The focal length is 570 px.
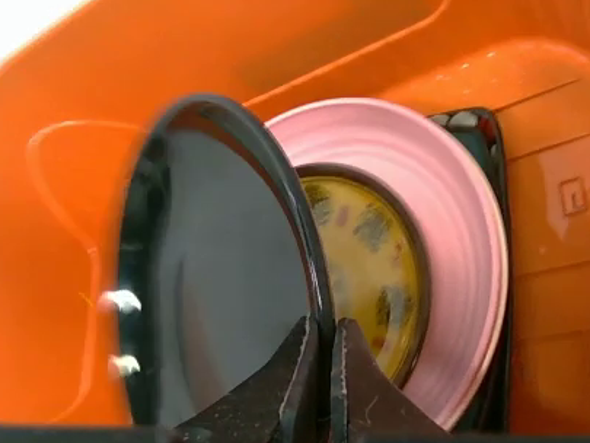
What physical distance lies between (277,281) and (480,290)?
103 millimetres

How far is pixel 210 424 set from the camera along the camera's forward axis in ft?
0.259

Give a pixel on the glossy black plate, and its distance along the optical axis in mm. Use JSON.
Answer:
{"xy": [214, 276], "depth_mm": 204}

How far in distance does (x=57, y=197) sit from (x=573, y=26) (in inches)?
13.31

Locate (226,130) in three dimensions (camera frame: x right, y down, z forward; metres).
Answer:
(-0.021, -0.028, 0.183)

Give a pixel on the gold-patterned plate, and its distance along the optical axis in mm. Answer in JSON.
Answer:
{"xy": [360, 261], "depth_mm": 269}

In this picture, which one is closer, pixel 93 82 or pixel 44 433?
pixel 44 433

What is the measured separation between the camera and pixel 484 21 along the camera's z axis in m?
0.301

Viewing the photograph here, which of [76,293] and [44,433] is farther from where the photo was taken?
[76,293]

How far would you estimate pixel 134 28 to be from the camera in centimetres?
33.3

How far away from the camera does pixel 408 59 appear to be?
13.06 inches

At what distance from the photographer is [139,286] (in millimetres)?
234

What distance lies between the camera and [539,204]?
27.4cm

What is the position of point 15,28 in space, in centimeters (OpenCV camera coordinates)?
(-23.0, -15.9, 51.0)

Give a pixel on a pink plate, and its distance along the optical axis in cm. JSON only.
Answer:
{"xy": [458, 239], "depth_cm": 25.2}

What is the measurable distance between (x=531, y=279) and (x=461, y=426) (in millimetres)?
80

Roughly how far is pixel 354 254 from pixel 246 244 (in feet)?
0.306

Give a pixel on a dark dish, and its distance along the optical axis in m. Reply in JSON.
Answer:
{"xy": [490, 130], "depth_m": 0.284}

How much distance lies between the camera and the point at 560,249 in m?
0.261

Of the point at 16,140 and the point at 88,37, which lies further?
the point at 16,140

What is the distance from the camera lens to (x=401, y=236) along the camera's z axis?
26.0 cm
